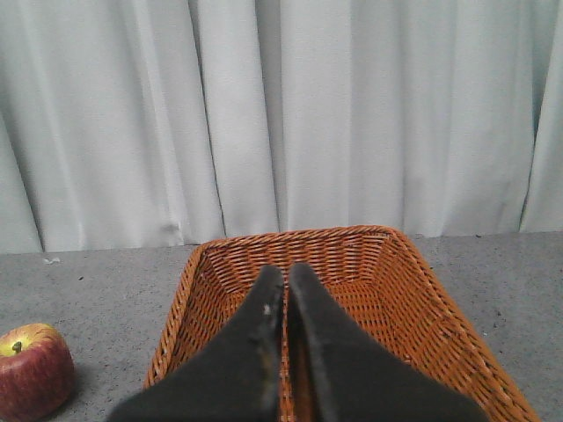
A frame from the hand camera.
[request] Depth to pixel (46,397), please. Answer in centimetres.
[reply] Around 34.7 centimetres.
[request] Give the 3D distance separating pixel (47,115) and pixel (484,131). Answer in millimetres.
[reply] Looks like 581 millimetres.
